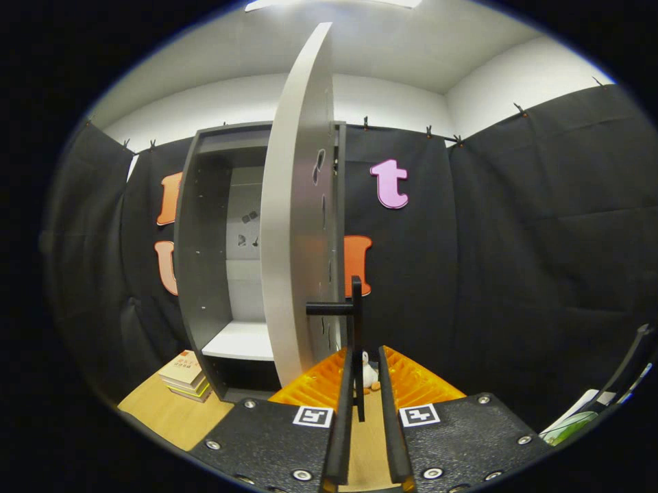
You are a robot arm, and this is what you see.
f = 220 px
Q: Tell me the distance between the camera and the spot at pixel column 425, row 140. Give it in millimetres.
A: 966 millimeters or so.
Q: Measure the spot at pixel column 195, row 193 to the white shelf at column 240, row 340, straight line. Give it in millimetres.
A: My estimate is 448 millimeters.
Q: Does the gap between the lens and the spot at pixel column 195, row 193 exceed 1000 millimeters?
A: no
Q: Find the distance between the white shelf at column 240, row 340 and the camera. Give it in millimetres.
A: Roughly 528 millimeters from the viewpoint.
Q: How far is the grey shoe cabinet at column 203, row 233 from me, looking through this camera (millimetres)?
A: Depth: 539 millimeters.
Q: Is the spot at pixel column 370, row 410 farther from the camera than the spot at pixel column 410, row 329?
A: no
Q: In this picture, how far from the camera is the spot at pixel column 515, row 384 (millimetres)?
A: It's about 530 millimeters away.
